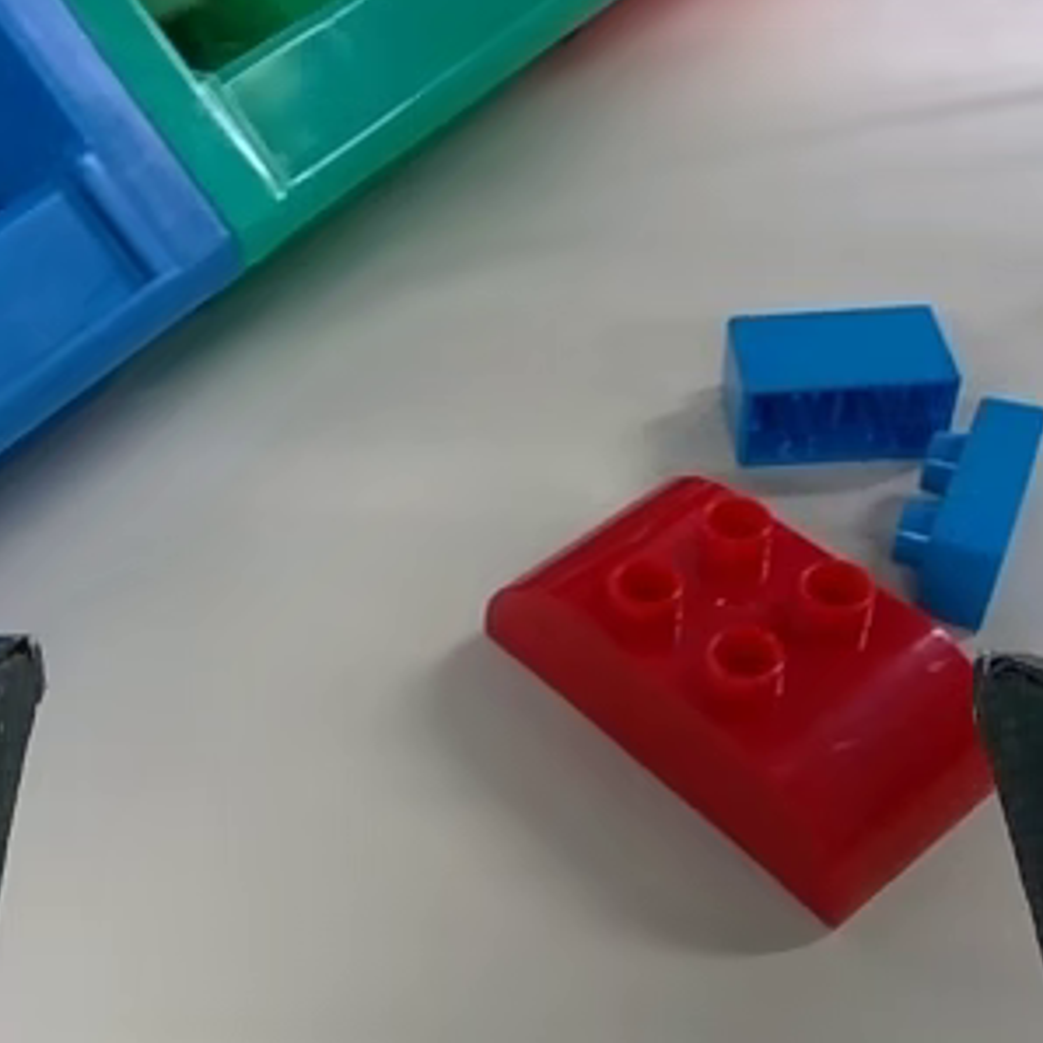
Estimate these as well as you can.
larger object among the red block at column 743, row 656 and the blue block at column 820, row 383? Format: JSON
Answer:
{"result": "red block"}
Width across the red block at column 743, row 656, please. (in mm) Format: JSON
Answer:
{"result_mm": 35}
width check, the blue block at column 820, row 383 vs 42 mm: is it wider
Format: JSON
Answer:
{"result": false}
